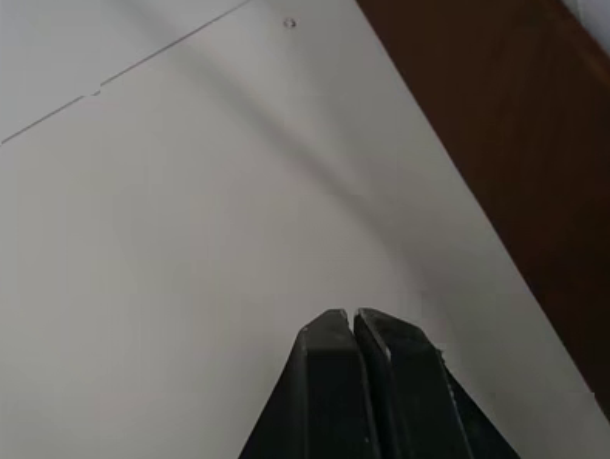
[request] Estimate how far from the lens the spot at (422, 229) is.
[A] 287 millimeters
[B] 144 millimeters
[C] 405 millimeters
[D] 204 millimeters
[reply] [B]
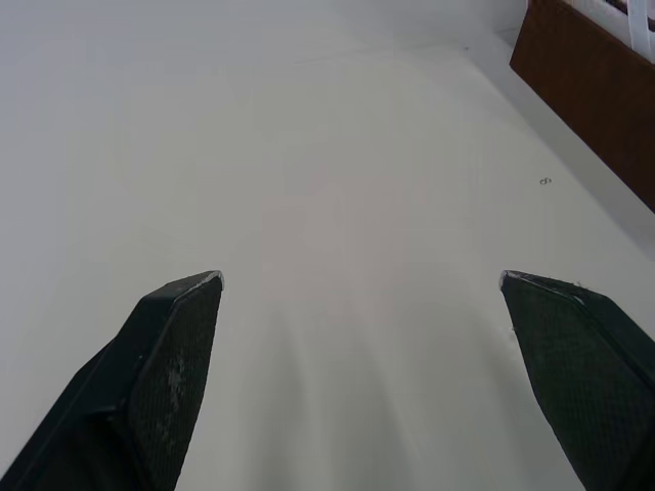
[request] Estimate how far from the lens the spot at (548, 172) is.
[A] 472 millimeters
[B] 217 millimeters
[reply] [B]
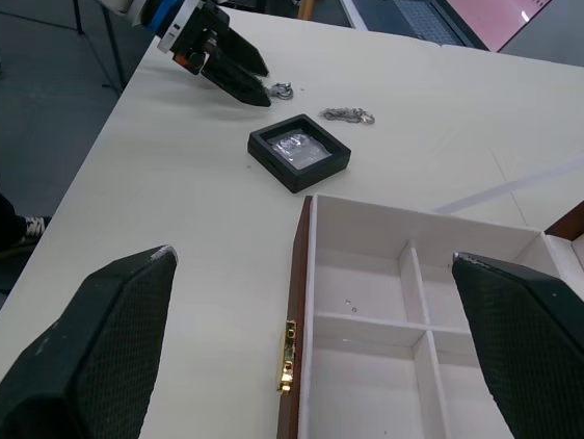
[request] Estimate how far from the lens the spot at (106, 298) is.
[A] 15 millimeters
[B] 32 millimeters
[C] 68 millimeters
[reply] [C]
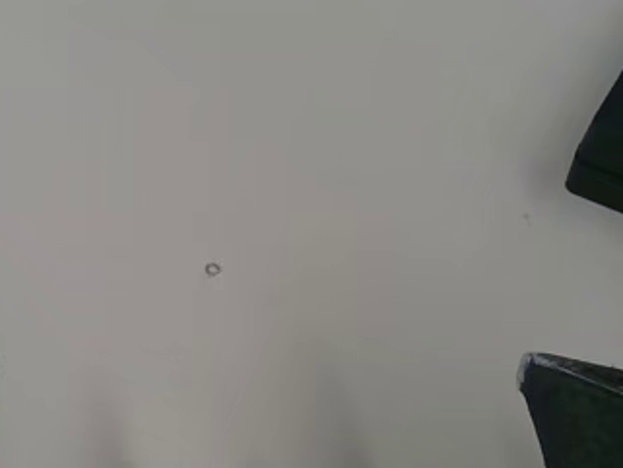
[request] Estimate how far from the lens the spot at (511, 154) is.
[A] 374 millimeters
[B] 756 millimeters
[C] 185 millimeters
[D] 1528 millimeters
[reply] [C]
